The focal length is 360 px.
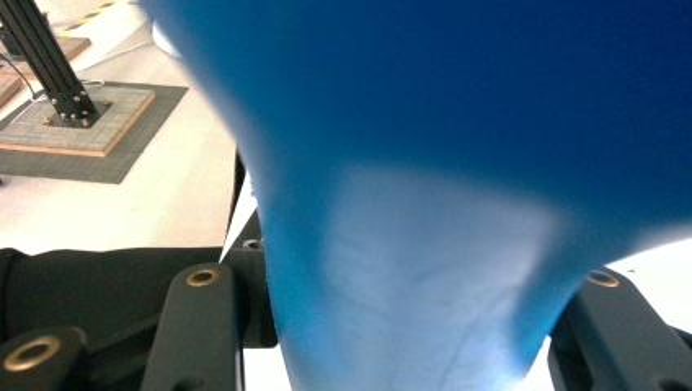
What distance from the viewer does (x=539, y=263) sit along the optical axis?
0.176ft

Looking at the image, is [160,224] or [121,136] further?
[121,136]

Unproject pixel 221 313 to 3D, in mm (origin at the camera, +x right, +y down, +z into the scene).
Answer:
(-23, 22, 65)

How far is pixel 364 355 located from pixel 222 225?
99.9cm

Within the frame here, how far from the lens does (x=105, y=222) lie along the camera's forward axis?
3.263 feet

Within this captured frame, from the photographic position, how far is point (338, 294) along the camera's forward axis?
0.06 meters

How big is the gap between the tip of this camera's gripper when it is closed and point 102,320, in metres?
0.28

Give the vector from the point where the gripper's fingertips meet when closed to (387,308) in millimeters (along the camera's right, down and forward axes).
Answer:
(-2, 12, -50)

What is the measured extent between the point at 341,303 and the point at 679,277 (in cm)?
25.6

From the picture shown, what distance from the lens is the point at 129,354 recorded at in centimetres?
6.6

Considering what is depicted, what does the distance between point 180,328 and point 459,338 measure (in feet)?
0.16

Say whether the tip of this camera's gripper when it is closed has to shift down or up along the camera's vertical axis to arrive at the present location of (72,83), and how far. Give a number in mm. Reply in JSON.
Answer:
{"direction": "up", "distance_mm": 409}

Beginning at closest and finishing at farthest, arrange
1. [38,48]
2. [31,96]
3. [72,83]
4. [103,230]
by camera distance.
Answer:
[103,230] → [38,48] → [72,83] → [31,96]

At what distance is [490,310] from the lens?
61 mm

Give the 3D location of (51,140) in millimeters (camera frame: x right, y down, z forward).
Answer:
(-1023, -193, 1226)

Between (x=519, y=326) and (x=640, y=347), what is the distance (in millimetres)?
17

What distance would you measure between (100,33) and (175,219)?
4.943ft

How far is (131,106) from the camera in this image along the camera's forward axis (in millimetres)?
1375

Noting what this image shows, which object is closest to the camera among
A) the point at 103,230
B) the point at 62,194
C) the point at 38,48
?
the point at 103,230

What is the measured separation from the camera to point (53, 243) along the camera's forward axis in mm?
941

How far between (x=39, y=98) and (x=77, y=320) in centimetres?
158.5

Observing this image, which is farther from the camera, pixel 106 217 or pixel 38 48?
pixel 38 48

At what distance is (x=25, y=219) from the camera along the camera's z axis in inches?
39.32

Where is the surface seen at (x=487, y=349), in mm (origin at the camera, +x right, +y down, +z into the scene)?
(28, 30, 68)

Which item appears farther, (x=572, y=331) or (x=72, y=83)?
(x=72, y=83)

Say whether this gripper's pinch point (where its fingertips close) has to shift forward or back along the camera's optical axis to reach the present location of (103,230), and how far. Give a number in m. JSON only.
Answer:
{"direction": "forward", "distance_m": 0.864}

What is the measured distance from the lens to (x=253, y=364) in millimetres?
171
